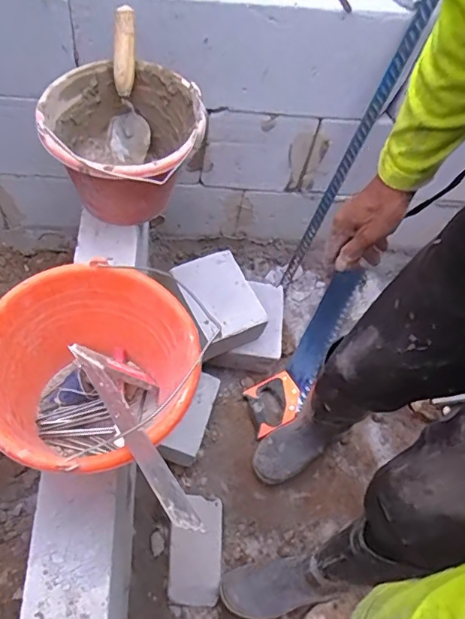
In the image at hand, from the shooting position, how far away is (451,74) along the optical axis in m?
0.465

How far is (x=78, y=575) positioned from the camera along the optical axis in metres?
0.513

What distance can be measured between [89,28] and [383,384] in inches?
30.64

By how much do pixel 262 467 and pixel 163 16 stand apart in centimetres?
88.4

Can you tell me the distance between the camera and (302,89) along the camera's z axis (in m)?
0.967

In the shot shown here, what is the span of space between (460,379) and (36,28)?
0.895 meters

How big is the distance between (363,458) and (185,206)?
0.738m

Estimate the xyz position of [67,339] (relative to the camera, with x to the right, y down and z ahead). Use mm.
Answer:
(-221, 41, 614)

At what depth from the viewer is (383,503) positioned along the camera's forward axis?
2.088 ft

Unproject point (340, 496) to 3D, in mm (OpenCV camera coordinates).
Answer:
(229, 414, 1070)

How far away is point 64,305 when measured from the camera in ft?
1.916

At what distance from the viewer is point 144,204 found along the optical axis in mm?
750

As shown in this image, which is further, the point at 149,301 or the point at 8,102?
the point at 8,102

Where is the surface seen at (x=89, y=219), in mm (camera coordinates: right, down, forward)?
(-248, -151, 805)

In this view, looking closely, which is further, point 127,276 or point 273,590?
point 273,590

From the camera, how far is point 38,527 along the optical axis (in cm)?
53.3

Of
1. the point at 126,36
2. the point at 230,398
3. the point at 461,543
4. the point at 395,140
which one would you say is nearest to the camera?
the point at 395,140

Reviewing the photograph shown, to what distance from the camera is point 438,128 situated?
512mm

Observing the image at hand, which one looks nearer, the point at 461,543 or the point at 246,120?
the point at 461,543

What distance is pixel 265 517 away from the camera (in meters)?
1.014

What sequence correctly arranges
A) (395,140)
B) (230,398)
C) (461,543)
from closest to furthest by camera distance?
(395,140)
(461,543)
(230,398)

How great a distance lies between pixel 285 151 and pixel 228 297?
34.3 centimetres

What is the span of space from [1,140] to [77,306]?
2.196 ft
